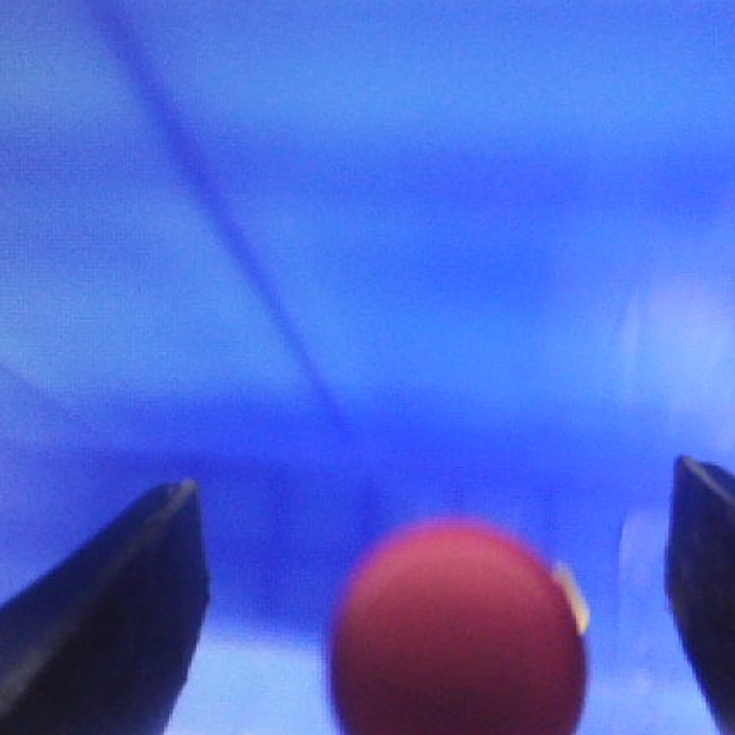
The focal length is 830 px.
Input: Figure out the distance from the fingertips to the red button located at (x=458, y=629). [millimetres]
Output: 19
